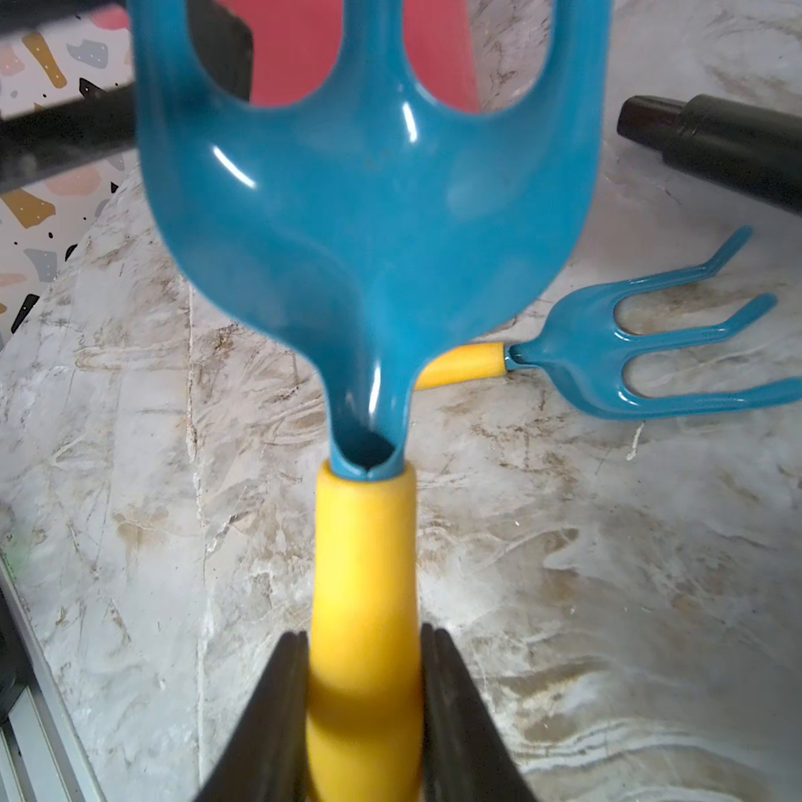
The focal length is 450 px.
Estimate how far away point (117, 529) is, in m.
0.34
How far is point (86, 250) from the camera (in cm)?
53.5
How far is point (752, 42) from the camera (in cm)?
25.7
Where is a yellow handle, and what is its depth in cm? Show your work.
Position in the image: (364, 722)
Opposite edges: (310, 633), (418, 633)
Apparent size = 418 - 310 = 108 px
Real size ≈ 1.8 cm
Distance = focal length * real size / apparent size = 450 * 1.8 / 108 = 7.5 cm
